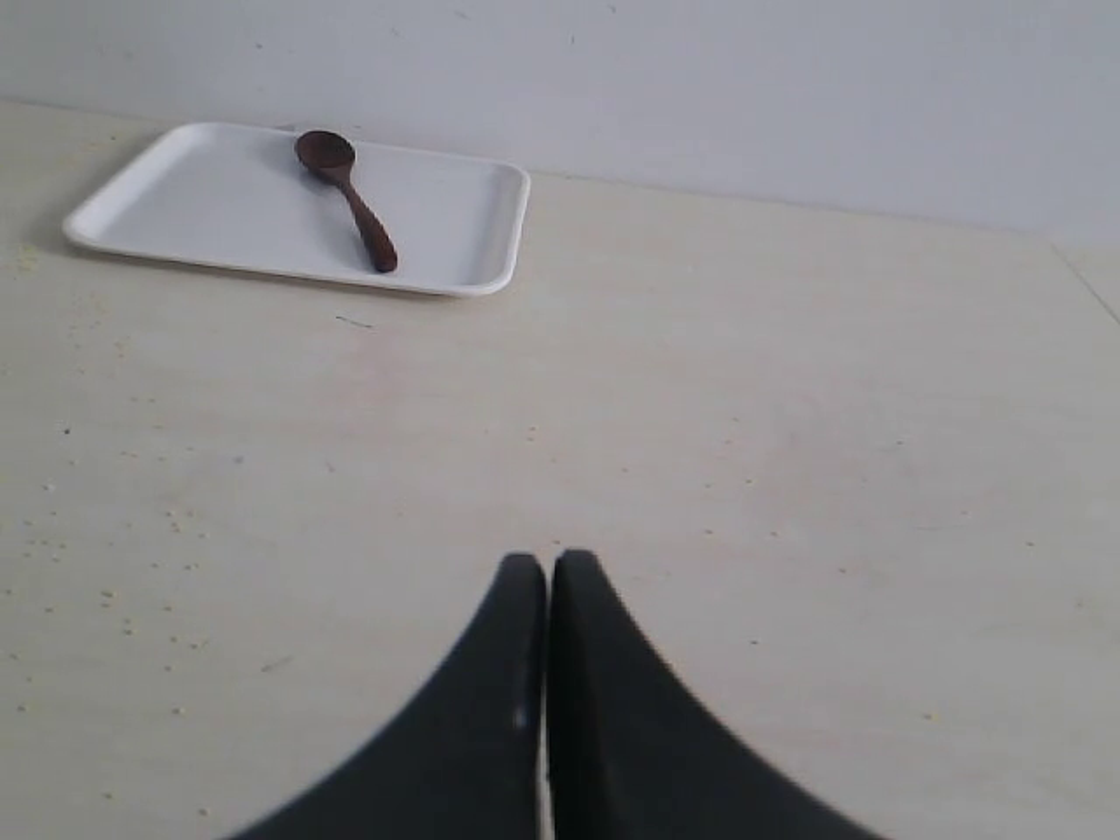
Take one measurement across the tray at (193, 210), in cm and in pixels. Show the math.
Actual size ≈ 26.2 cm
Edges: (111, 179), (521, 232)
Apparent size = √((521 - 111)² + (232 - 179)²) = 413 px
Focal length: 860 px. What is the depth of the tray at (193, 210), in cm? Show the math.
Depth = focal length × actual size / apparent size = 860 × 26.2 / 413 = 54.6 cm
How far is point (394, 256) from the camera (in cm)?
51.9
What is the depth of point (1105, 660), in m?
0.34
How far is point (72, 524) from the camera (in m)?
0.34
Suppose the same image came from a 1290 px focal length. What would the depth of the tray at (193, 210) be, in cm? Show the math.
Depth = focal length × actual size / apparent size = 1290 × 26.2 / 413 = 81.8 cm
